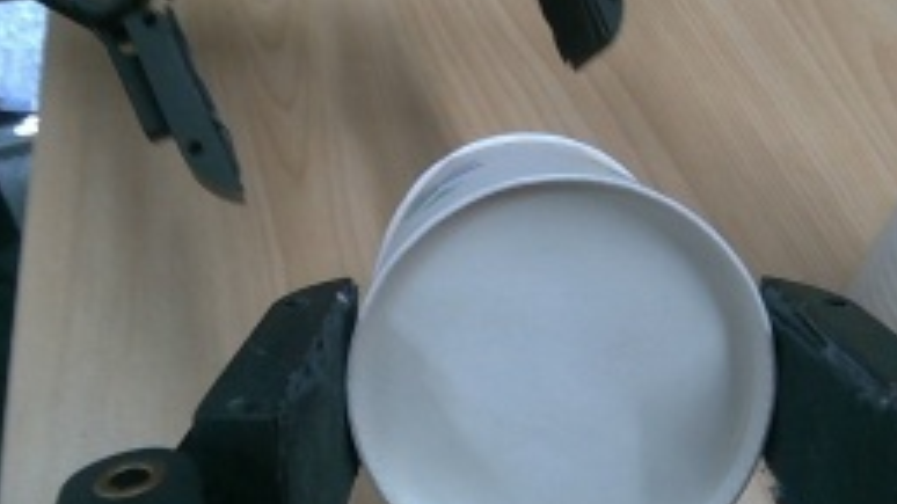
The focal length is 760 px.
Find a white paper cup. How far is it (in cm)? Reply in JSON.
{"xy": [558, 366], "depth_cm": 8.8}
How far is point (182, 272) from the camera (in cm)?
25.3
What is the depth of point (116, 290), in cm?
25.1
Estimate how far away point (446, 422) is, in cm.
8.9
